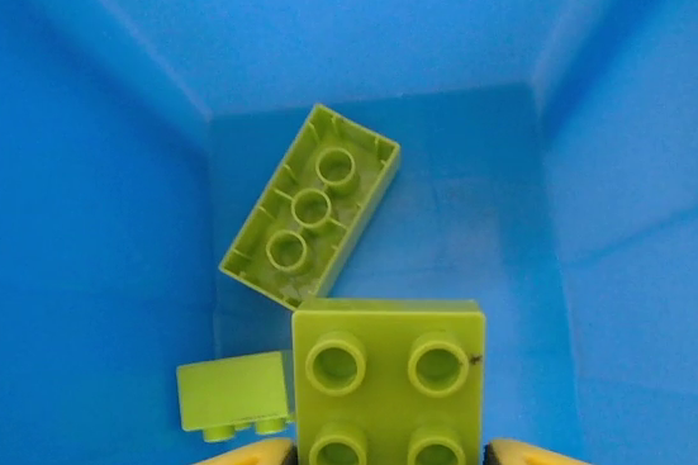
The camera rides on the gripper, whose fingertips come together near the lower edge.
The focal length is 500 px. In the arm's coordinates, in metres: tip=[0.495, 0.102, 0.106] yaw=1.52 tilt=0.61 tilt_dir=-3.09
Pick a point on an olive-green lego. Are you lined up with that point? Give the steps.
Olive-green lego: pixel (389, 420)
Spot straight below the gripper: (393, 462)
Gap right in the picture ≈ 0.000 m
Gap up in the picture ≈ 0.009 m
Picture right, in the arm's axes = (cos(yaw), sin(yaw)) = (cos(1.52), sin(1.52)) = (0.051, 0.999)
Picture up, in the arm's axes = (-sin(yaw), cos(yaw)) = (-0.999, 0.051)
Move = gap right × picture right + gap up × picture up = 0.000 × (0.051, 0.999) + 0.009 × (-0.999, 0.051) = (-0.009, 0.000) m
New position = tip + move = (0.495, 0.102) + (-0.009, 0.000) = (0.486, 0.102) m
Distance to move = √((-0.009)² + 0.000²) = 0.009 m
Lined up (within 0.02 m)? 0.009 < 0.02, so yes
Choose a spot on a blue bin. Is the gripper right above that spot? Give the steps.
Blue bin: pixel (640, 229)
Spot straight below the gripper: (393, 462)
Gap right in the picture ≈ 0.058 m
Gap up in the picture ≈ 0.049 m
Picture right, in the arm's axes = (cos(yaw), sin(yaw)) = (cos(1.52), sin(1.52)) = (0.051, 0.999)
Picture up, in the arm's axes = (-sin(yaw), cos(yaw)) = (-0.999, 0.051)
Move = gap right × picture right + gap up × picture up = 0.058 × (0.051, 0.999) + 0.049 × (-0.999, 0.051) = (-0.046, 0.060) m
New position = tip + move = (0.495, 0.102) + (-0.046, 0.060) = (0.449, 0.162) m
Distance to move = √((-0.046)² + 0.060²) = 0.076 m
Lined up (within 0.02 m)? 0.076 ≥ 0.02, so no
